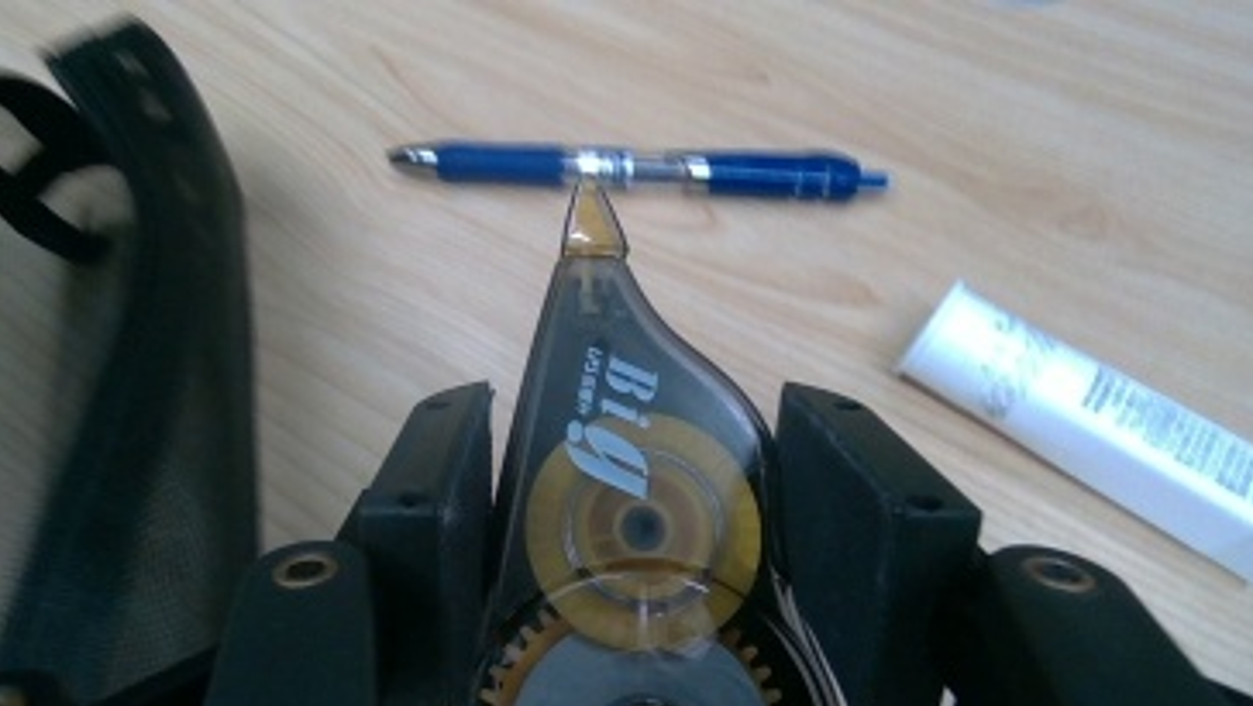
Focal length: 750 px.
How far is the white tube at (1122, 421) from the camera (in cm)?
16.5
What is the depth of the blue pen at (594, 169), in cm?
22.1
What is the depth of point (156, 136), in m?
0.17
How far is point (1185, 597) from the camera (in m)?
0.16
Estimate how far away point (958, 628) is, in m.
0.07
